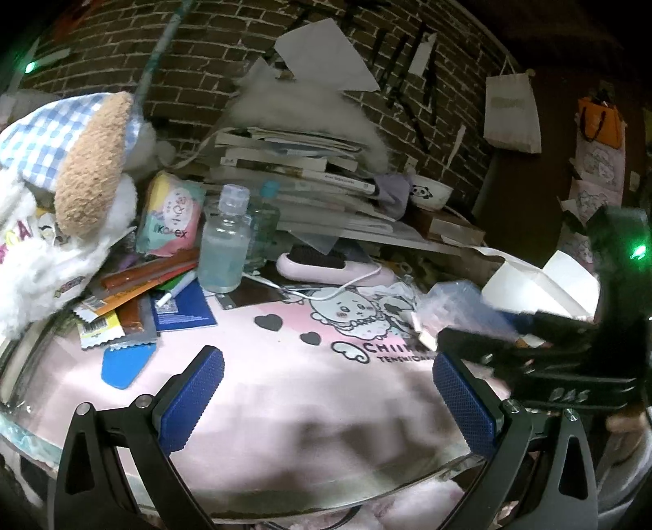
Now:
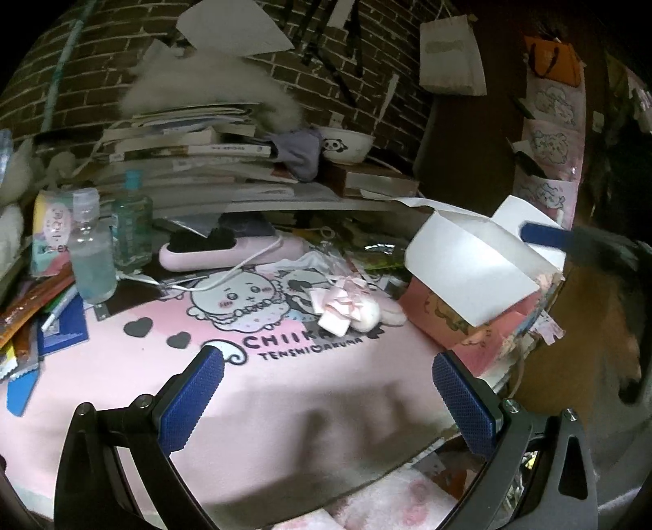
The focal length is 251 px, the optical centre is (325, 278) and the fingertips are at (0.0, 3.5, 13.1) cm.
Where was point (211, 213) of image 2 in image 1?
[329, 235]
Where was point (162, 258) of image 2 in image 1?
[280, 265]
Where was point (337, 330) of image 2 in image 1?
[431, 346]
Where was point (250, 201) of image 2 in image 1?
[359, 231]
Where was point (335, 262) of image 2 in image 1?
[417, 294]
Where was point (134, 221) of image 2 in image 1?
[259, 228]
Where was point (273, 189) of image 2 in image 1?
[377, 224]
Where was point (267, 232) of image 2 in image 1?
[364, 259]
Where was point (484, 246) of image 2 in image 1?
[544, 294]
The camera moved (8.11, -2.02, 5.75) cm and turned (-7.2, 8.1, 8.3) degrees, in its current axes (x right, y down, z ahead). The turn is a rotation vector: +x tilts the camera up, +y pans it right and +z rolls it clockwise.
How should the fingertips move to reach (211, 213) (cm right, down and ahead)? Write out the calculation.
Match in image 1: (329, 235)
Lens distortion: too large to triangulate
Depth ≈ 27.0 cm
Right of the camera ≈ -13.6 cm
Down from the camera ≈ -7.6 cm
From the fingertips = (right, down, depth) - fingertips = (-13.6, -7.6, 27.0) - (0.0, 3.5, 13.1) = (-13.6, -11.1, 13.9) cm
Would closing now pinch that exact spot? no
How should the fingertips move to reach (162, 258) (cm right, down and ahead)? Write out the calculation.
Match in image 1: (280, 265)
Lens distortion: too large to triangulate
Depth ≈ 23.4 cm
Right of the camera ≈ -17.9 cm
Down from the camera ≈ -2.2 cm
From the fingertips = (right, down, depth) - fingertips = (-17.9, -2.2, 23.4) - (0.0, 3.5, 13.1) = (-17.9, -5.7, 10.3) cm
Would closing now pinch that exact spot? no
